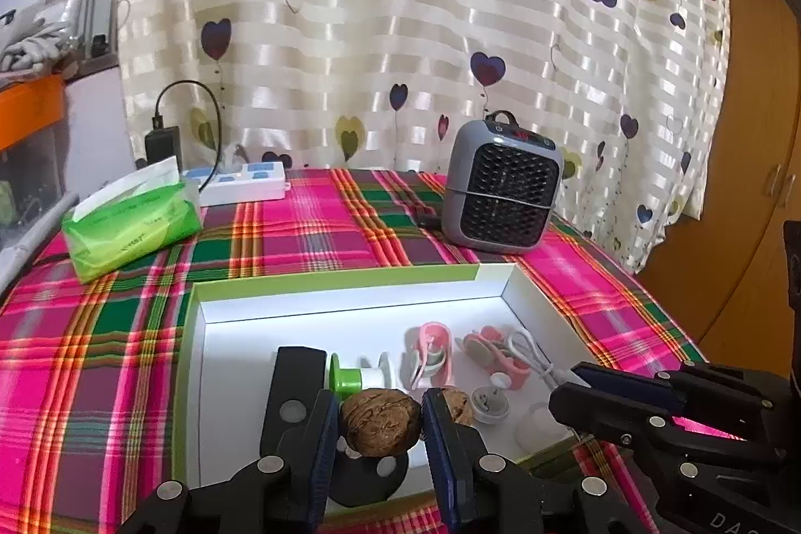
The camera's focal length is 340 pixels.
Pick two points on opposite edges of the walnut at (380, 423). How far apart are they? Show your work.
Actual span ≈ 2.5 cm
Opposite edges: (380, 388), (380, 459)
Span in pixels = 459 - 388 = 71 px
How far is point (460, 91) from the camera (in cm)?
48.8
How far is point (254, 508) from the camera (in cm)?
6.1
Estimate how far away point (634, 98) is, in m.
0.540
